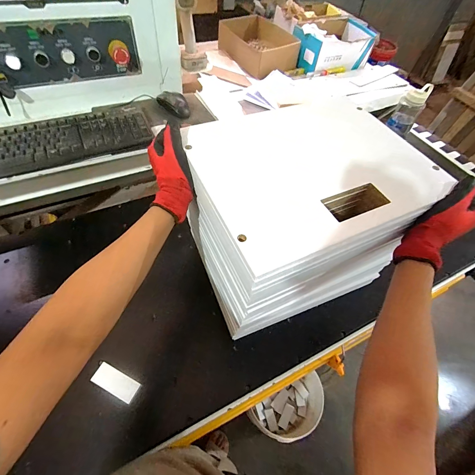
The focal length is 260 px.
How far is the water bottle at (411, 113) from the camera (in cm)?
99.0
